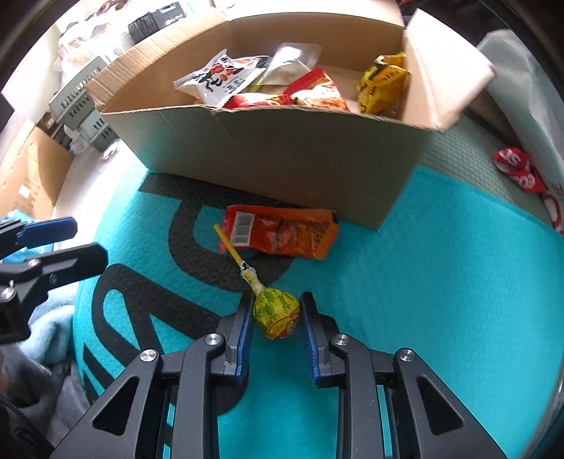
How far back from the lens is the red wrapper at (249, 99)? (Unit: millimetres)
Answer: 154 millimetres
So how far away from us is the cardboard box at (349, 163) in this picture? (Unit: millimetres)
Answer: 87 millimetres
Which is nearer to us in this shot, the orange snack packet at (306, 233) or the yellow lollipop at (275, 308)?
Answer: the yellow lollipop
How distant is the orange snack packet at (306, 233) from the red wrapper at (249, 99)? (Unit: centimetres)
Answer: 12.3 centimetres
